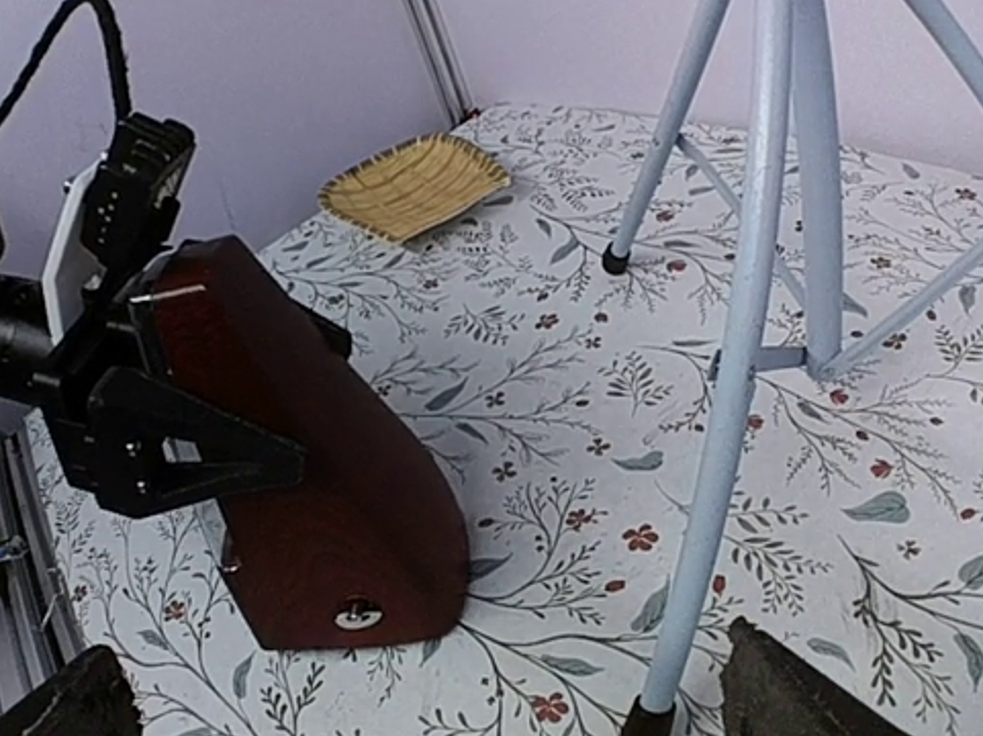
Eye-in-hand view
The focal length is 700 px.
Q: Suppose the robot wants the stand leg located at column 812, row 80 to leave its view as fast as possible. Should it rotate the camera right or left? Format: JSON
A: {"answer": "left"}
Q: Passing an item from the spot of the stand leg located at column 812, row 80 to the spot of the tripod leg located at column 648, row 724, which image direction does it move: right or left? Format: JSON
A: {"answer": "left"}
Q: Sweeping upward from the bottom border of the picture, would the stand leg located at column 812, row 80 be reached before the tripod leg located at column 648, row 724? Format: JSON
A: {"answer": "no"}
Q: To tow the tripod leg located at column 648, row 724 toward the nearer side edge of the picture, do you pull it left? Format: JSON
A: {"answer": "no"}
